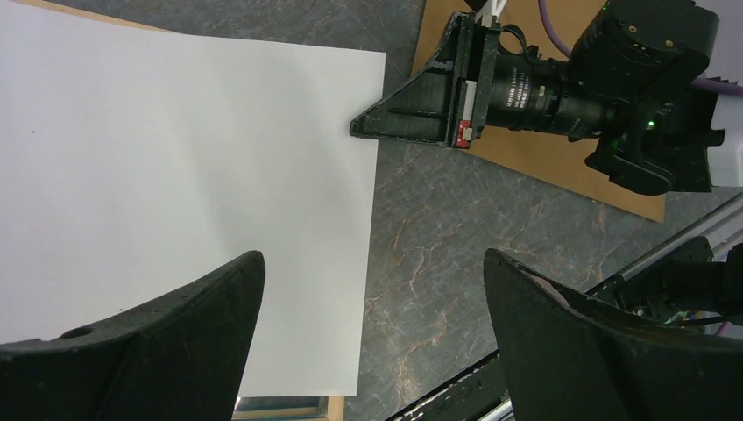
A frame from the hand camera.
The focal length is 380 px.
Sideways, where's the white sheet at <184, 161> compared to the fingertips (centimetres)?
16.5 cm left.
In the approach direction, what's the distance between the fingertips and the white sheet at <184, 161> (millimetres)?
163 mm.
